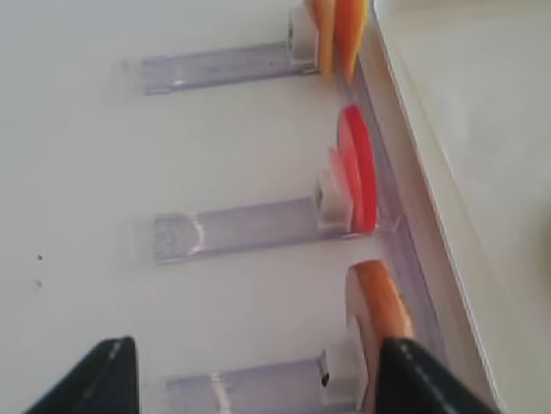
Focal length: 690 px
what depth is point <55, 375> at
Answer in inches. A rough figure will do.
Roughly 16 inches.
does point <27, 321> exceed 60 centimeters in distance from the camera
no
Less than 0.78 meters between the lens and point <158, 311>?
yes
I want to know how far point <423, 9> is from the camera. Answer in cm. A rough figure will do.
I'd say 57 centimeters.
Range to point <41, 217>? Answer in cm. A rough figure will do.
47 centimeters or so.
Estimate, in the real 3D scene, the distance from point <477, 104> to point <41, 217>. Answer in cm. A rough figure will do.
Straight line: 32 centimeters.
